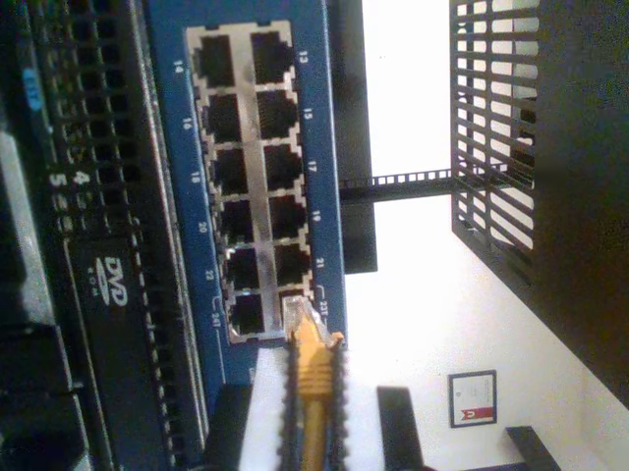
Question: Please compute the straight-line distance between the surface at (566, 73) and the surface at (325, 321). Round it. Spell it out.
Answer: Twenty-five centimetres

Question: Find the distance between the surface at (399, 304) and the camera. Round it. Spell it out.
Answer: Two hundred ninety-nine centimetres

Question: Give me the range from the camera to the unit marked DVD located at (103, 293). Round it. Spell it out.
Answer: Fifteen centimetres

Question: What's the length of the vector from the unit marked DVD located at (103, 293) to the blue switch located at (324, 148)? Round it. Spell it out.
Answer: Seven centimetres

Question: Which is further into the scene, the blue switch located at (324, 148) or the surface at (520, 159)?
Answer: The surface at (520, 159)

Question: the camera and the surface at (28, 236) less than 40 centimetres apart?
Answer: Yes

